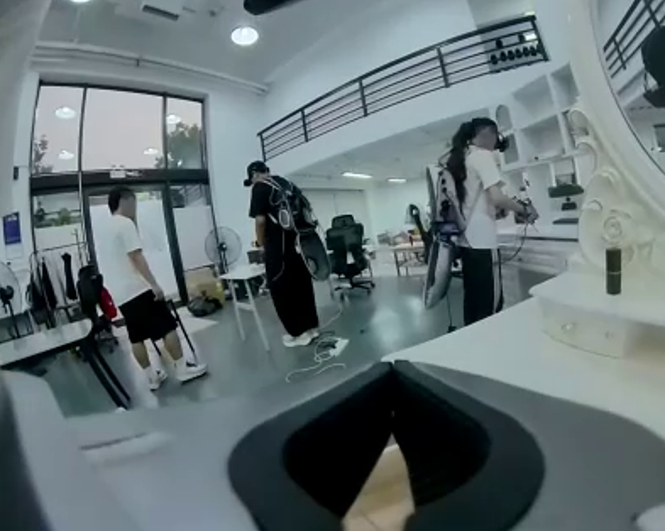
Which is nearer to the camera, would you say: the point at x=310, y=112 or the point at x=537, y=183? Answer: The point at x=537, y=183 is the nearer one.
The point at x=454, y=5 to the point at x=488, y=63, how far, in m? Answer: Just about 1.32 m.
The point at x=192, y=132 or the point at x=488, y=63, farther from camera? Answer: My answer is the point at x=192, y=132.
What distance separates the point at x=192, y=132 from the point at x=537, y=183, in m? Answer: roughly 6.26 m
How far is the point at x=401, y=173 away from the point at x=188, y=388, in m? Answer: Roughly 4.97 m in a straight line.
From the camera, how far is the point at x=401, y=173, in m? Answer: Looks like 5.00 m.
